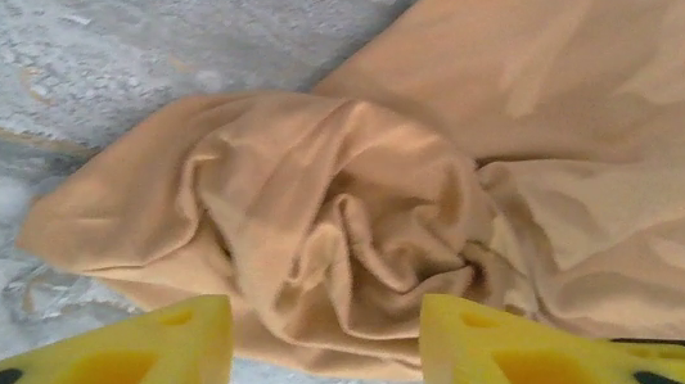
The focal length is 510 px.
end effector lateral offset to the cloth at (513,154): right 10 cm
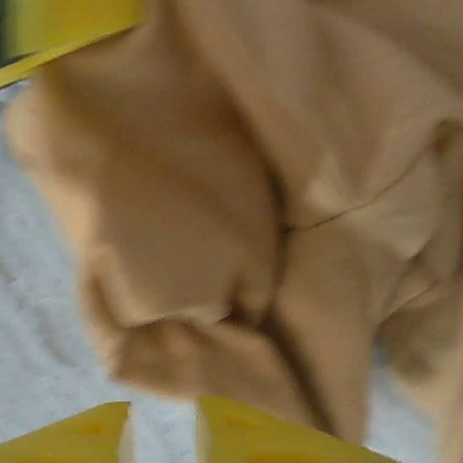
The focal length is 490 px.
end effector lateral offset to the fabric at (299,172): right 3 cm
